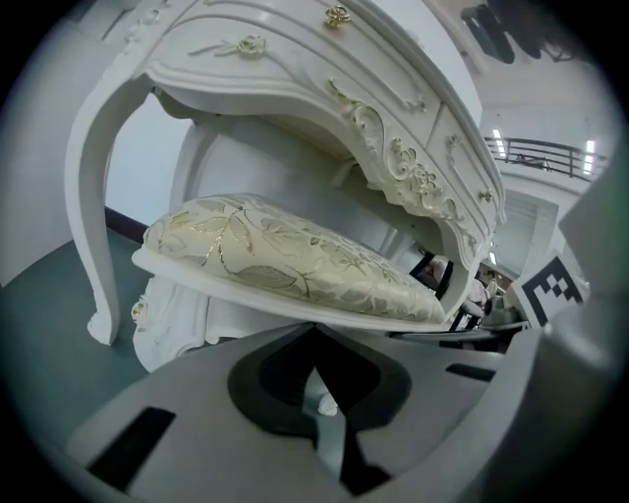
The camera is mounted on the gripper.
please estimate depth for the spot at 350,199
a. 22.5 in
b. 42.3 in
a
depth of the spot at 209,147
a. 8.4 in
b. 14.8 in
b
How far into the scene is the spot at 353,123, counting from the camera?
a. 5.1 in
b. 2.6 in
a
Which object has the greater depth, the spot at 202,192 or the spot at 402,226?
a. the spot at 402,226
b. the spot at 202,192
a
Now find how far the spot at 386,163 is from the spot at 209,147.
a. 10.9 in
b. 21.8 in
b
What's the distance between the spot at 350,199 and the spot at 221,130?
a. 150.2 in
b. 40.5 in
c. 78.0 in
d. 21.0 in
d
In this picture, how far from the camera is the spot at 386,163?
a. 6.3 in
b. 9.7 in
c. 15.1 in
a
